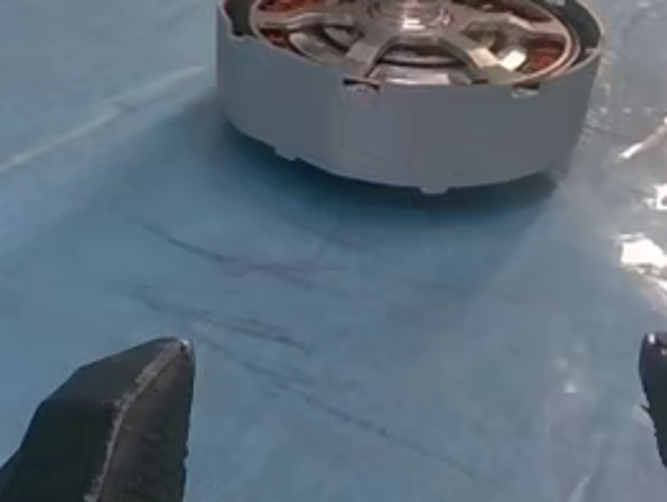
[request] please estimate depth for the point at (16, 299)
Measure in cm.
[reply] The depth is 18.8cm.
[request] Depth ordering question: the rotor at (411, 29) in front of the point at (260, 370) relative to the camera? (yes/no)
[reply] no
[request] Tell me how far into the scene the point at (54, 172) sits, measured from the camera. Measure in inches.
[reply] The depth is 8.9in.
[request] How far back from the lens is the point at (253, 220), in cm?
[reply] I'd say 21.7cm.
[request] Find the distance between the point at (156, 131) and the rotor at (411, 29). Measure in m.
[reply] Just about 0.068m.
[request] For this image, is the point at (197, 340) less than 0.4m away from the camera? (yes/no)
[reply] yes
